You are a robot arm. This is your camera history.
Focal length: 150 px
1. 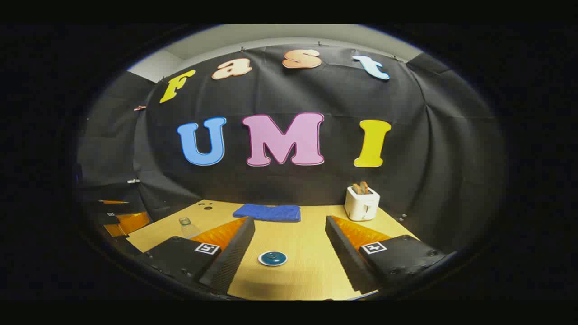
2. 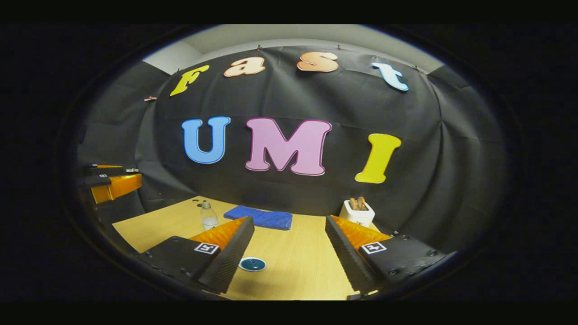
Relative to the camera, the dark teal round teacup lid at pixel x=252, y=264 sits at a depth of 358 millimeters.
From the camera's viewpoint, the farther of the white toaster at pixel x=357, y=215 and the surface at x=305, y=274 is the white toaster at pixel x=357, y=215.
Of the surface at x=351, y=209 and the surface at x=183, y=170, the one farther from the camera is the surface at x=183, y=170.
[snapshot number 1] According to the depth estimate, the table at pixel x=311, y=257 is 391 millimeters from the camera.
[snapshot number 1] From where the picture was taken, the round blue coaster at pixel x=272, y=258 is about 373 millimeters away.
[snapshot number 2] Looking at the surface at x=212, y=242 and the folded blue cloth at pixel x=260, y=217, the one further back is the folded blue cloth at pixel x=260, y=217.
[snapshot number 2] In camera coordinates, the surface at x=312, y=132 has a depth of 634 millimeters.
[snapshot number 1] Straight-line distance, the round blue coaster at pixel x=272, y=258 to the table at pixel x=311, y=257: 130 millimeters.
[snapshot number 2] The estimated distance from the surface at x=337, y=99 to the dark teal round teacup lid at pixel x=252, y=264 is 834 millimeters.
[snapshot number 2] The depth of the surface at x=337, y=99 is 582 millimeters.
